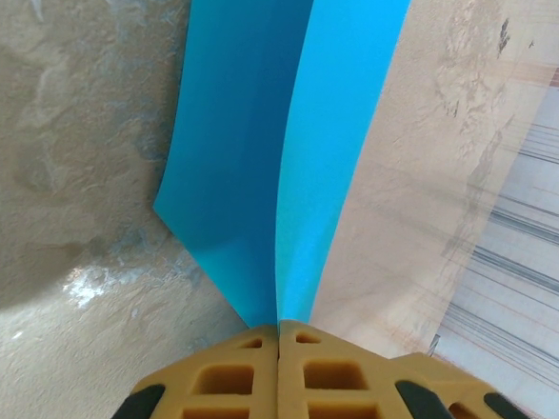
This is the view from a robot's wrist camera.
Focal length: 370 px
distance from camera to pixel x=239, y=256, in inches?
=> approximately 3 inches
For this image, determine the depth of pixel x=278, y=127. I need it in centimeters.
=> approximately 7 centimeters
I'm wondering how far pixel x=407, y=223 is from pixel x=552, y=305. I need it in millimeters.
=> approximately 484 millimeters
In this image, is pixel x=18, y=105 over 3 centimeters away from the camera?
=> yes
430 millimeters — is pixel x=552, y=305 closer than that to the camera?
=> no
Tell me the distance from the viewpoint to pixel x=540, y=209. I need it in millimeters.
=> approximately 577 millimeters
